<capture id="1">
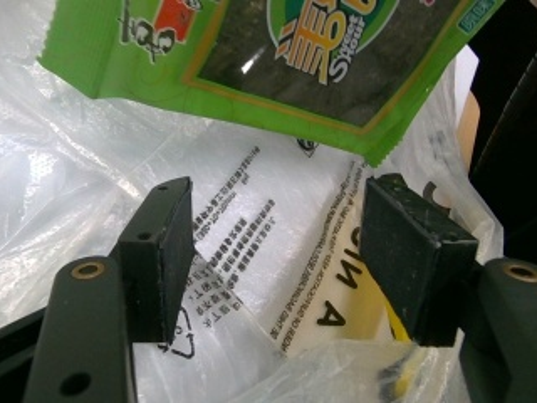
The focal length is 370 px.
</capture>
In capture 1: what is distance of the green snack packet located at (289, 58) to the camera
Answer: 13.4 centimetres
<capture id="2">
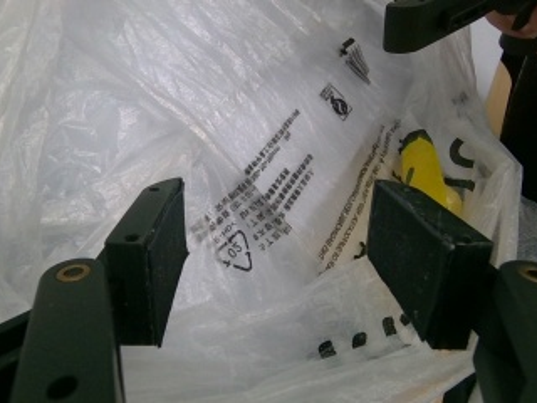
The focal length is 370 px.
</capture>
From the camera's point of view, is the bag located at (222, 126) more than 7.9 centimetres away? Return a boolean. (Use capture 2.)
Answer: True
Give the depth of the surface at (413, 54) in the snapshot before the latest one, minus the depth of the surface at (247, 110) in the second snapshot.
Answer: -3.0 centimetres
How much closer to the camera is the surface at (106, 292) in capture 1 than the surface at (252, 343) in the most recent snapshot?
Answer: 7.3 centimetres
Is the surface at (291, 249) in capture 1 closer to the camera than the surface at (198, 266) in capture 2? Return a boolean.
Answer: False
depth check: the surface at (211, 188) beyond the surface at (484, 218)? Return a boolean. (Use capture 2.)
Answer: False
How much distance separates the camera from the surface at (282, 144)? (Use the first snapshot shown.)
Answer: 18.7 centimetres
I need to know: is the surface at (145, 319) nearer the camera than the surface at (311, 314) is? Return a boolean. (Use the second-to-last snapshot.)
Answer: True
